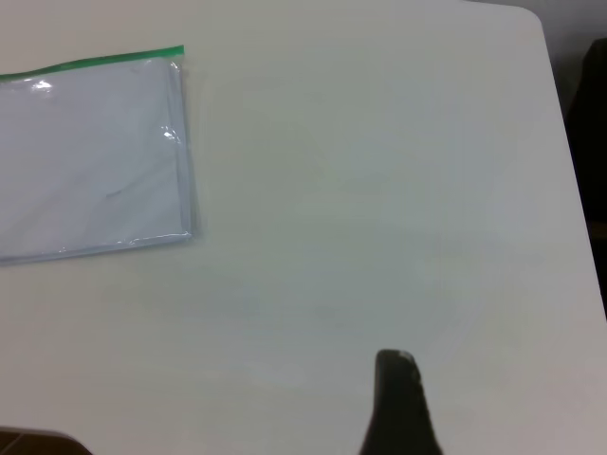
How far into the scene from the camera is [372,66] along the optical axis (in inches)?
24.65

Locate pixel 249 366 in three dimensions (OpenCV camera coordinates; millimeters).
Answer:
(-38, 106, 455)

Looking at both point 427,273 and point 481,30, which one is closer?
point 427,273

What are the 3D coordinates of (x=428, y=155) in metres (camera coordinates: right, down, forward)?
(0.127, -0.075, 0.567)

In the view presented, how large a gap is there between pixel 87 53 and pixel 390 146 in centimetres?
33.6

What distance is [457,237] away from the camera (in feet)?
1.71

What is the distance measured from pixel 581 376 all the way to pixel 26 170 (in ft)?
1.70

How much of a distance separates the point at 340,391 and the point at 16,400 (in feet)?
0.80

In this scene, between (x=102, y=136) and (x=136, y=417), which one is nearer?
(x=136, y=417)

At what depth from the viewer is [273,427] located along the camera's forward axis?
1.418ft

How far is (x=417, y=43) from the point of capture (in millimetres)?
648

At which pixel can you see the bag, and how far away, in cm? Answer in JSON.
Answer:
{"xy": [90, 156], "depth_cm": 55.6}

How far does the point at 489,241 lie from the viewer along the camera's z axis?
520mm

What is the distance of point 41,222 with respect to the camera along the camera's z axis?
1.695ft

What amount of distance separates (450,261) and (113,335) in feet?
0.95

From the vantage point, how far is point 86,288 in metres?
0.48

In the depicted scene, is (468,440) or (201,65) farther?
(201,65)

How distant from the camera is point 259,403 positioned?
441mm
